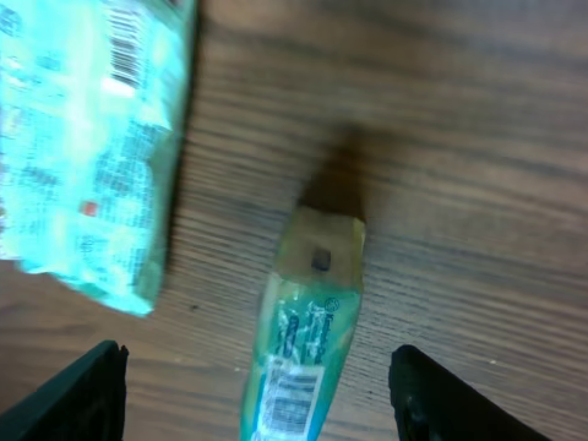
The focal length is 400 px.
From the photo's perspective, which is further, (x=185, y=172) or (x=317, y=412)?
(x=185, y=172)

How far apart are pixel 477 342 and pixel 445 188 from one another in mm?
64

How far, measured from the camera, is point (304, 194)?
0.150 m

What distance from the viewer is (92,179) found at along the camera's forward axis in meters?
0.141

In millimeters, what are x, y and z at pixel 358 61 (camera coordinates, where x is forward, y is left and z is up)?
(128, -20, 51)

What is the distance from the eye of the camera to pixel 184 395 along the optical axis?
0.688 feet

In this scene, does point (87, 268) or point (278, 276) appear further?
point (87, 268)

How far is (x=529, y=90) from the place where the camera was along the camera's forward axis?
0.121m

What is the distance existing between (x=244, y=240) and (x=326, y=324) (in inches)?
2.59

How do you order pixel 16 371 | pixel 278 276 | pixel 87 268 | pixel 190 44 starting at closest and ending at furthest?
1. pixel 278 276
2. pixel 190 44
3. pixel 87 268
4. pixel 16 371

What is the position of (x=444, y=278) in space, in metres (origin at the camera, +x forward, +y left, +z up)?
(0.150, -0.055, -0.021)

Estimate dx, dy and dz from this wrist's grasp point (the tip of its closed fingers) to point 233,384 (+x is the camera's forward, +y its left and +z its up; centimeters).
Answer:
(10.3, 2.4, -4.8)

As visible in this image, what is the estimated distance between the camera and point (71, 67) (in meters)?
0.130

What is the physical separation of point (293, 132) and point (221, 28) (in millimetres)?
43

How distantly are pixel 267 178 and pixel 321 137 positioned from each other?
0.026m

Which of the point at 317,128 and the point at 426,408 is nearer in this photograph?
the point at 426,408

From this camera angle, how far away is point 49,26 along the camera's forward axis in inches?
4.98

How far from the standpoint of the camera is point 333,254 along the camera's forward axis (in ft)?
0.392

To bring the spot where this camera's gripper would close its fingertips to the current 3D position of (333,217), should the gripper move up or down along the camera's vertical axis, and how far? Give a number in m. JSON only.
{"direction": "up", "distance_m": 0.035}

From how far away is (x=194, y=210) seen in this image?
0.537 feet

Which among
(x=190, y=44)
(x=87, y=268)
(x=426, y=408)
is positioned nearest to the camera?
(x=426, y=408)

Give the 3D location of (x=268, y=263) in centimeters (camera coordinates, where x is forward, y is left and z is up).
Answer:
(16.5, 1.1, -1.8)

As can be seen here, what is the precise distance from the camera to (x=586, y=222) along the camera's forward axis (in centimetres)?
13.1

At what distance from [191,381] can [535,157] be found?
0.599 feet

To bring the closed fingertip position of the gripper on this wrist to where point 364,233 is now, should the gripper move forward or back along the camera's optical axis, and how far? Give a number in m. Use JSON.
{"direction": "forward", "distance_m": 0.052}

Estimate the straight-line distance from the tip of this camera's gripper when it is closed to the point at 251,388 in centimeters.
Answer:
3.5

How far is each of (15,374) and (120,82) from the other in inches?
8.74
